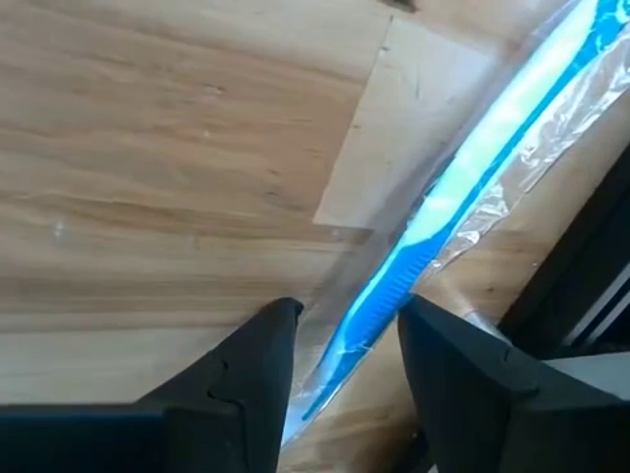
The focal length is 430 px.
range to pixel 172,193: 66 mm
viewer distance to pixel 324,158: 72 mm
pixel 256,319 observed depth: 87 mm
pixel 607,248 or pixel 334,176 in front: Pixel 334,176
